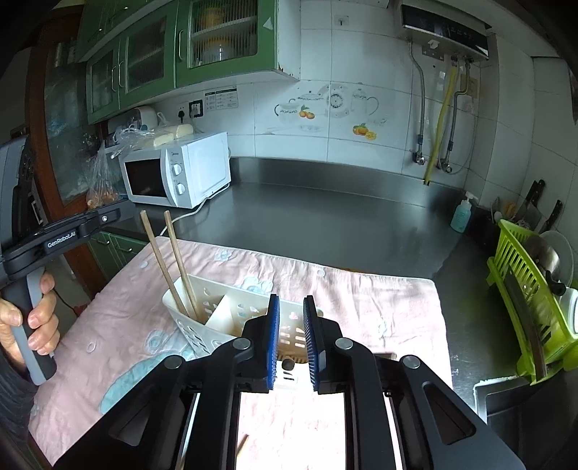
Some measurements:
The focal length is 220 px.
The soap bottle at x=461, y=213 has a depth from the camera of 0.67 m.
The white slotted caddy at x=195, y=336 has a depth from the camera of 0.26 m.
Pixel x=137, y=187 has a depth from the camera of 0.80 m.
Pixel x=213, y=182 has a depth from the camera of 0.86 m.
